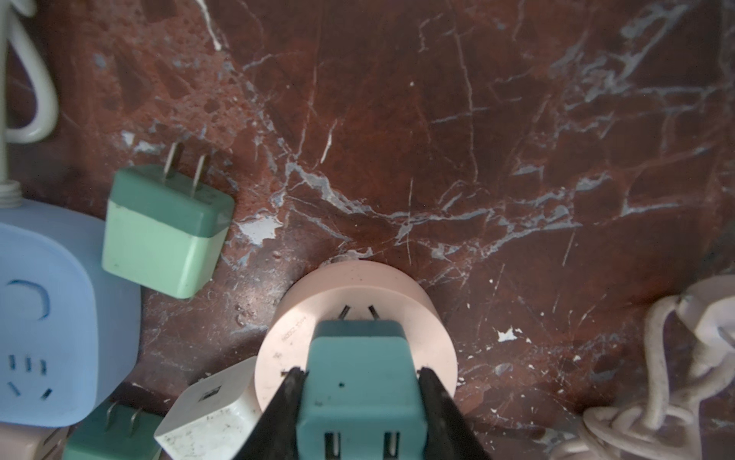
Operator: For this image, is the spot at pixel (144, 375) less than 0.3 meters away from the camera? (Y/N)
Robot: Y.
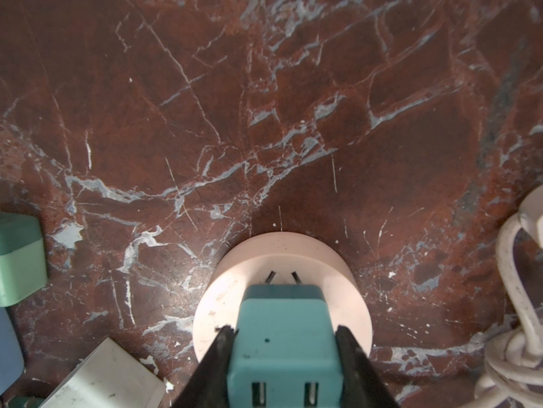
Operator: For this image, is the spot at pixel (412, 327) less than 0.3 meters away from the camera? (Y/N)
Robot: Y.
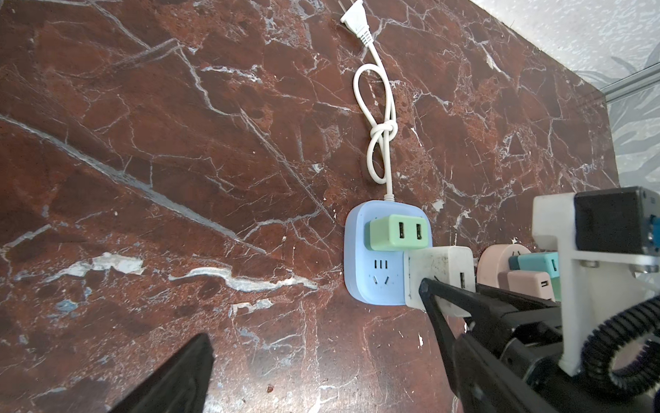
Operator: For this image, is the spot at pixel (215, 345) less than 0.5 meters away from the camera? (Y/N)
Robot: Y.
